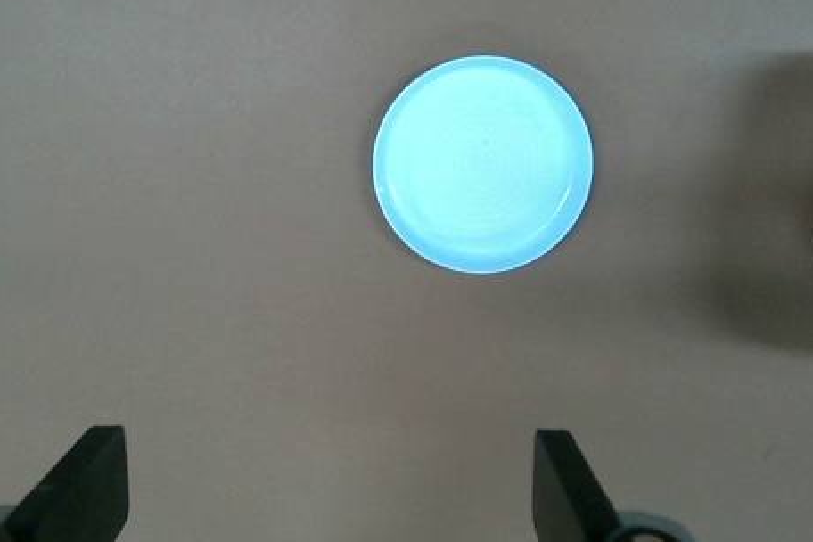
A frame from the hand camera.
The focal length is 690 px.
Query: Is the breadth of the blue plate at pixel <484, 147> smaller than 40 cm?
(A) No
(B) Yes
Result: B
